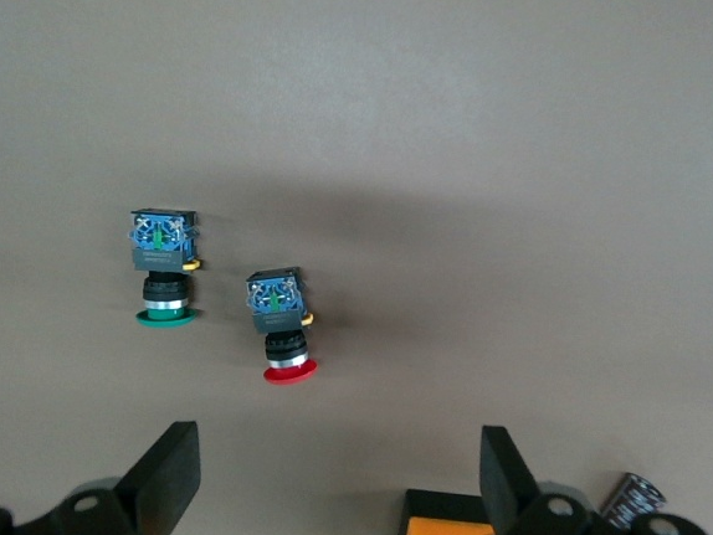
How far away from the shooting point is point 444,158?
1.072ft

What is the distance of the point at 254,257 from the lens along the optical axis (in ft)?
1.138

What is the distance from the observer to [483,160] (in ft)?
1.073

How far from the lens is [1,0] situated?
11.99 inches

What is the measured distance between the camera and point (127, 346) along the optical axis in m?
0.365

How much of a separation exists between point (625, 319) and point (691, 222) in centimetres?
8.4

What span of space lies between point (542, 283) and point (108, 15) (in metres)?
0.343

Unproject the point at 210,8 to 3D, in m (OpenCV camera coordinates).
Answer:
(-0.092, -0.164, 0.304)

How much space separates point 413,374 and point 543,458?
0.135 m

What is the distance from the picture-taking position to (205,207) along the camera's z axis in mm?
337

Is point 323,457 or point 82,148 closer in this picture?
point 82,148

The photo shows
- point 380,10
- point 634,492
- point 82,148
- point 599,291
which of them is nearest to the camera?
point 380,10

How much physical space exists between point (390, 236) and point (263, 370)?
0.463 feet

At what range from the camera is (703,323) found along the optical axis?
0.358 m

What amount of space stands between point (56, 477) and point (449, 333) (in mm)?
334

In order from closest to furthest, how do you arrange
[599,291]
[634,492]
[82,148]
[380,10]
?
[380,10], [82,148], [599,291], [634,492]

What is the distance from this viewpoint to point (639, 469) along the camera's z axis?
39.3 cm

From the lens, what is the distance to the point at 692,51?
1.007 ft

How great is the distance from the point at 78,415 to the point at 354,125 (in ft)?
1.001

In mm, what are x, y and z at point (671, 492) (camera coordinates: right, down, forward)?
(269, 192, 398)

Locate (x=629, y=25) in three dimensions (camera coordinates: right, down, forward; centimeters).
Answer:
(17.9, -15.9, 30.3)

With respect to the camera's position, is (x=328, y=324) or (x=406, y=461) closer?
(x=328, y=324)

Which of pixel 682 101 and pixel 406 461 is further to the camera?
pixel 406 461
